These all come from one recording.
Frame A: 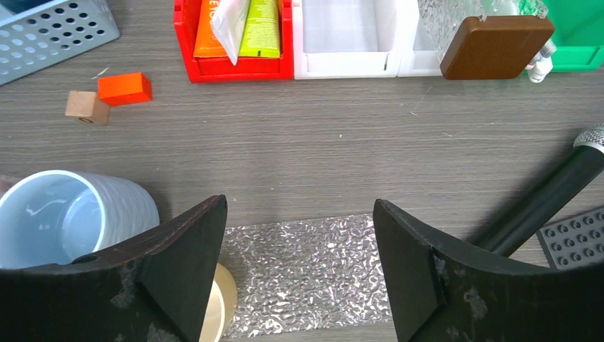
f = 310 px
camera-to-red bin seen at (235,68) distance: 14 inches
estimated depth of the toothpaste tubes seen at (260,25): 14 inches
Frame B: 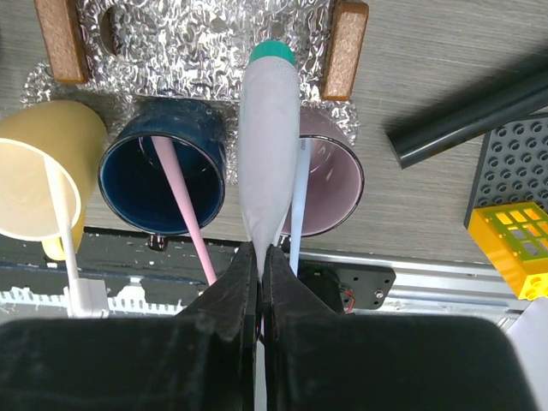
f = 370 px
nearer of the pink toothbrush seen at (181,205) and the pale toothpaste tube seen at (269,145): The pale toothpaste tube
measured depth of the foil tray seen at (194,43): 9 inches
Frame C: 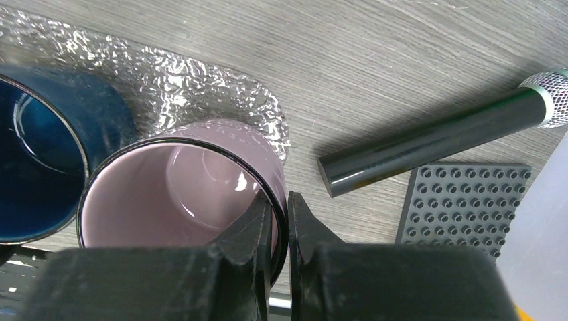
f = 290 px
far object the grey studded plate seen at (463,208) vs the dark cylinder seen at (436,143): The grey studded plate
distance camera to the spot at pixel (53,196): 7 inches
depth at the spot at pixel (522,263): 14 inches
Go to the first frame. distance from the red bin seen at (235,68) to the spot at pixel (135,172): 7 inches
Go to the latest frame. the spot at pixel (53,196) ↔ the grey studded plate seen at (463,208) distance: 14 inches
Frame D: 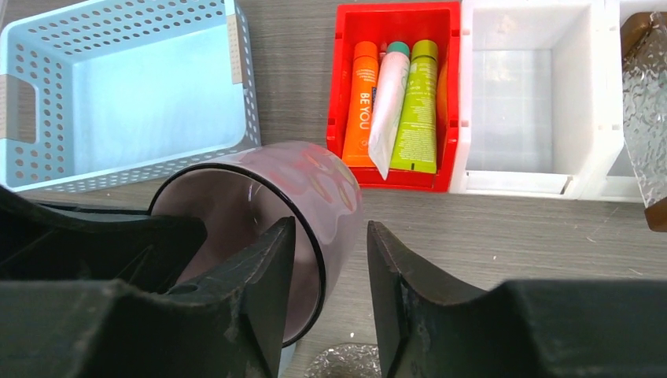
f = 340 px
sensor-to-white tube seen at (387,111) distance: 13 inches
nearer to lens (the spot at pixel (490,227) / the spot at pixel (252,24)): The spot at pixel (490,227)
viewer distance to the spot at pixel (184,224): 6 inches
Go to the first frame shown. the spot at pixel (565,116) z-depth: 15 inches
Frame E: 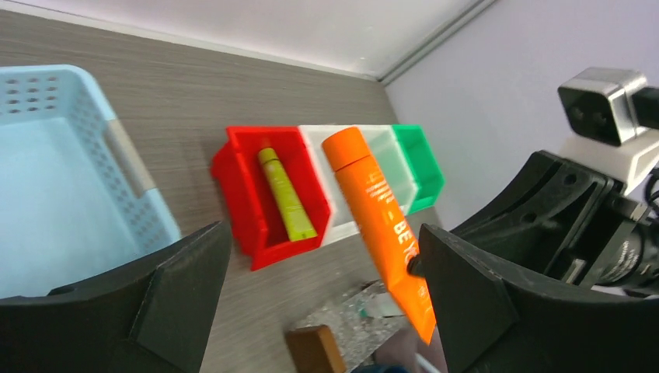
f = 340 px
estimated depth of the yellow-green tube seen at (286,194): 19 inches
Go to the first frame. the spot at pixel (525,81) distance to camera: 15 inches
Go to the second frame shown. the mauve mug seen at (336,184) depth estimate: 12 inches
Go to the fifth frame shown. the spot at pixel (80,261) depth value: 13 inches
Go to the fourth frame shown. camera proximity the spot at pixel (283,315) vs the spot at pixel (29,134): The spot at pixel (283,315)
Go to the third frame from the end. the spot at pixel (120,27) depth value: 8 inches
